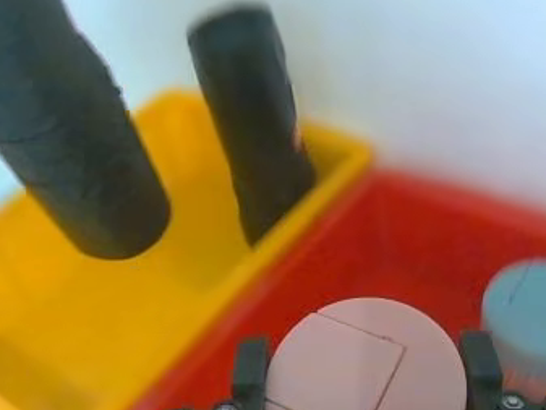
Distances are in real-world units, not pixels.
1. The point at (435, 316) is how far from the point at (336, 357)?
Looks like 225 millimetres.
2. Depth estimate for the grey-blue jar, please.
Approximately 247 millimetres.
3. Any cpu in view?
no
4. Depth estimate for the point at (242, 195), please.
About 366 millimetres.
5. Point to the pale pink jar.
(360, 394)
